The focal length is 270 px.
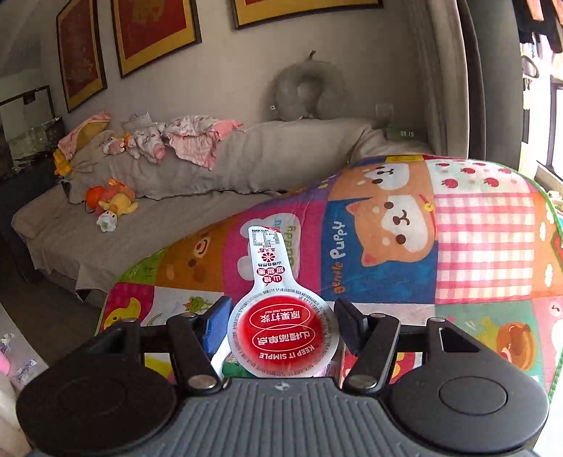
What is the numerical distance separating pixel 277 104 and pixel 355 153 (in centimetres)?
44.6

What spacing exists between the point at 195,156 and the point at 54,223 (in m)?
1.285

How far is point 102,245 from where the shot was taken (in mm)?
1040

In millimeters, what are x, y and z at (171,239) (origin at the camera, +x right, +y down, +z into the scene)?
(-417, 39, 977)

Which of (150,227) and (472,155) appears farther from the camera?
(150,227)

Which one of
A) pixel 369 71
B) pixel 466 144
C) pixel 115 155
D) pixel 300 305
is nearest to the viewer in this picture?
pixel 300 305

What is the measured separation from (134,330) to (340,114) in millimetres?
1132

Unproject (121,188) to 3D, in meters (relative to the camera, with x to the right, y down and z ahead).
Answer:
(-0.933, -0.243, 1.379)

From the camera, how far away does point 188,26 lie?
1105 mm

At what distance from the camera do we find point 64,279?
1242mm

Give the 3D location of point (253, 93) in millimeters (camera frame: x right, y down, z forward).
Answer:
(-135, -663, 1212)

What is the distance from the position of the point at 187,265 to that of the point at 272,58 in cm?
104.5

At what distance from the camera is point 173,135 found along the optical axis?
1178 mm

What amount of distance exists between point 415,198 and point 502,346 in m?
0.295

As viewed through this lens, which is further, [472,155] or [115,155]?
[115,155]

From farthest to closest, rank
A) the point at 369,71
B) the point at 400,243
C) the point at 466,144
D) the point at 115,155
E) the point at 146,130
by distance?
the point at 115,155
the point at 146,130
the point at 369,71
the point at 466,144
the point at 400,243

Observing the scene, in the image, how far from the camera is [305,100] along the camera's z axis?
3.585 ft

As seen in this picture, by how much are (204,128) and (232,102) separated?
0.791ft

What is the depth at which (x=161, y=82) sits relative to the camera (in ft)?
4.405

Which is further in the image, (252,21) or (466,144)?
(252,21)

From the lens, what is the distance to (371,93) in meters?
1.046

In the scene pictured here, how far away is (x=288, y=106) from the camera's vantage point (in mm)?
1105

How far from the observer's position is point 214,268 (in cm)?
54.3
